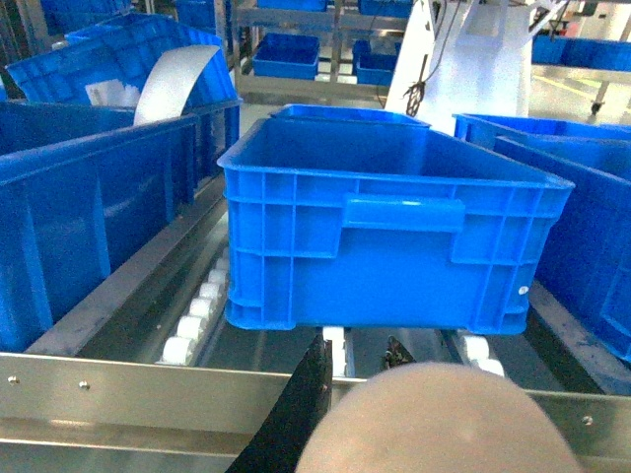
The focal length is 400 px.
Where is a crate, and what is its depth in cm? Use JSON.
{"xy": [367, 224], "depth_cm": 33.6}
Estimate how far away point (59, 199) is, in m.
0.35
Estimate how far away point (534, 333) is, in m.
0.42
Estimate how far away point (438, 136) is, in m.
0.69
